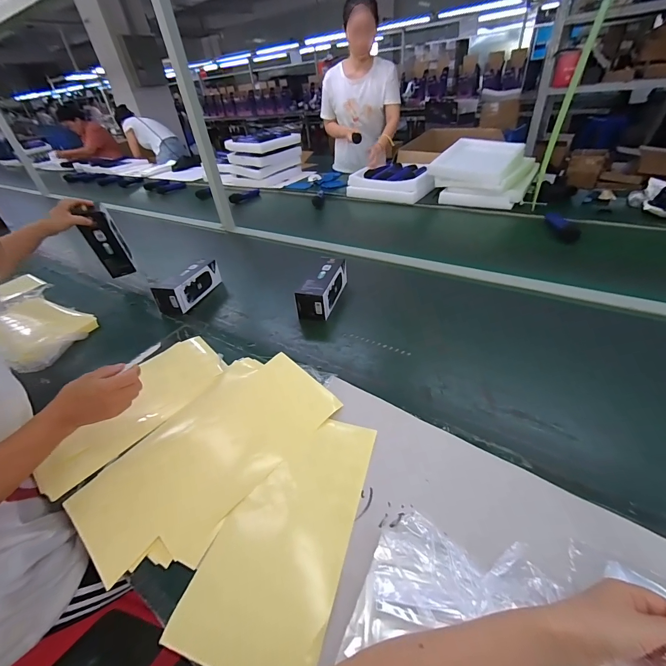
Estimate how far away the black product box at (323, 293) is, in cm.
83.0
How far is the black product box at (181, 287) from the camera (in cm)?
90.1
